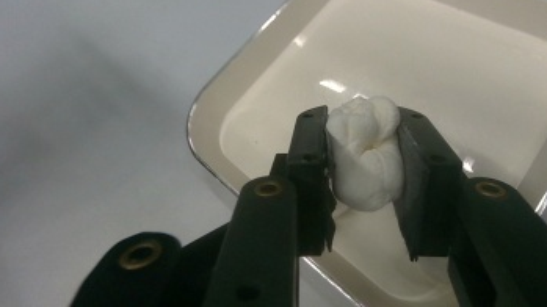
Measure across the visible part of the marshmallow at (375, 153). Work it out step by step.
Actual size ≈ 1.8 cm
Edges: (333, 156), (398, 152)
Size in the image = √((398 − 333)² + (156 − 152)²) = 65 px
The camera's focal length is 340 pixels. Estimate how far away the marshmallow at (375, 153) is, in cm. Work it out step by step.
Distance = focal length × actual size ÷ size in the image = 340 × 1.8 ÷ 65 = 9.4 cm
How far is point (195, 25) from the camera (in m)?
0.228
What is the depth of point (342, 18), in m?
0.197
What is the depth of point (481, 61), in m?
0.162
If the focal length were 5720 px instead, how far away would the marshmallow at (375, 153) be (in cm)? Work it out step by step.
Distance = focal length × actual size ÷ size in the image = 5720 × 1.8 ÷ 65 = 158.4 cm
